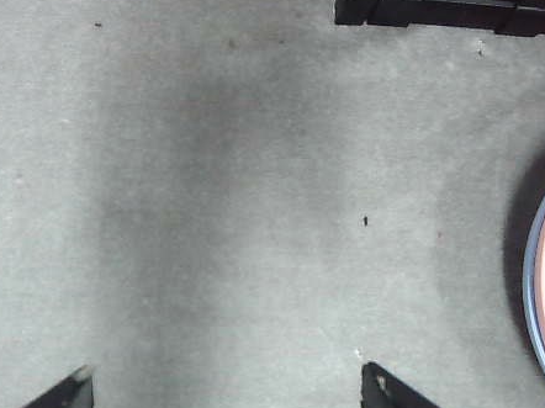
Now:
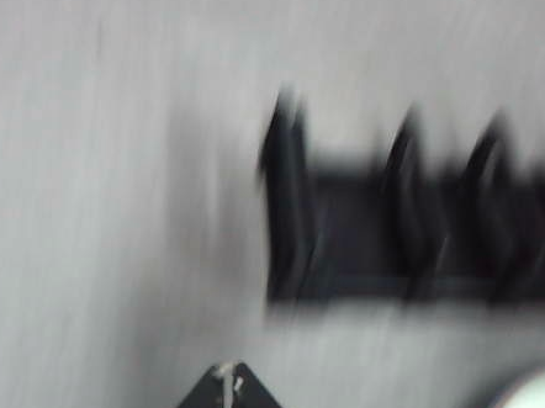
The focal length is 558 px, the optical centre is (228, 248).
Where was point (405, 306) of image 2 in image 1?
[500, 29]
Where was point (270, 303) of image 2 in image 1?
[339, 19]
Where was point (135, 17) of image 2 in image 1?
out of view
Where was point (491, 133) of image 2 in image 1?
out of view
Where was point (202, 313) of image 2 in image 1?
[256, 23]
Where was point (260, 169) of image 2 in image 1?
out of view
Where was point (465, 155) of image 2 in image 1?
out of view
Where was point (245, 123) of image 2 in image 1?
out of view
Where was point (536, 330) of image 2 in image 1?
out of view
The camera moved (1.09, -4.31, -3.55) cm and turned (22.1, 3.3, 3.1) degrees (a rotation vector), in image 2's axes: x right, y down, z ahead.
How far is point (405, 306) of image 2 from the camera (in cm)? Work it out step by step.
In image 1: (500, 29)
Lens distortion: small
With the camera's turn undone = (500, 29) rotated by (-22.1, -3.3, -3.1) degrees = (438, 245)
Parallax in y = 245 − 306 = -61 px
Pixels from centre = 245 − 248 = -3 px
Depth = (focal length × move down − pixels from centre × move ahead) ÷ parallax = (558 × (-4.31) − (-3) × (-3.55)) ÷ (-61) = (-2404.98 − 10.65) ÷ (-61) = -2415.63 ÷ (-61) = 39.6 cm
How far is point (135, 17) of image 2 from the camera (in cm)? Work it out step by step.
In image 1: out of view, so can't triangulate
Estimated depth ≈ 50.4 cm
